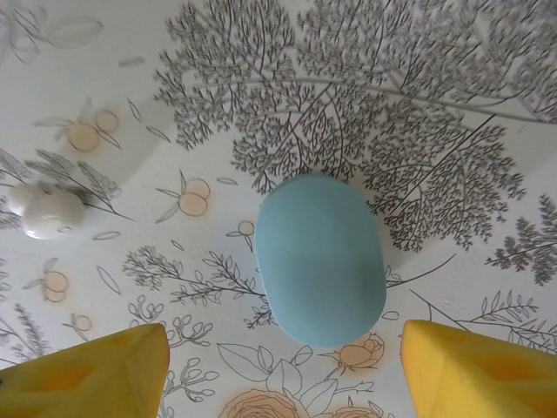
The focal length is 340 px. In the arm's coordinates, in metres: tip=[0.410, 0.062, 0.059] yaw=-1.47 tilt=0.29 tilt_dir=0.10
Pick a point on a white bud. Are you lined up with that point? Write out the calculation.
White bud: at (46, 209)
Spot straight below the gripper: (284, 306)
Gap right in the image ≈ -0.084 m
Gap up in the image ≈ 0.033 m
Image right, in the arm's axes = (cos(yaw), sin(yaw)) = (cos(-1.47), sin(-1.47)) = (0.101, -0.995)
Image up, in the arm's axes = (-sin(yaw), cos(yaw)) = (0.995, 0.101)
Move = gap right · image right + gap up · image up = -0.084 · (0.101, -0.995) + 0.033 · (0.995, 0.101) = (0.024, 0.087) m
New position = tip + move = (0.410, 0.062) + (0.024, 0.087) = (0.434, 0.149) m
Distance to move = √(0.024² + 0.087²) = 0.090 m
Lined up (within 0.02 m)? 0.090 ≥ 0.02, so no
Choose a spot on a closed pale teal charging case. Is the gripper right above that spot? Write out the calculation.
Closed pale teal charging case: at (320, 259)
Spot straight below the gripper: (284, 306)
Gap right in the image ≈ 0.012 m
Gap up in the image ≈ 0.017 m
Image right, in the arm's axes = (cos(yaw), sin(yaw)) = (cos(-1.47), sin(-1.47)) = (0.101, -0.995)
Image up, in the arm's axes = (-sin(yaw), cos(yaw)) = (0.995, 0.101)
Move = gap right · image right + gap up · image up = 0.012 · (0.101, -0.995) + 0.017 · (0.995, 0.101) = (0.018, -0.010) m
New position = tip + move = (0.410, 0.062) + (0.018, -0.010) = (0.428, 0.052) m
Distance to move = √(0.018² + (-0.010)²) = 0.021 m
Lined up (within 0.02 m)? 0.021 ≥ 0.02, so no
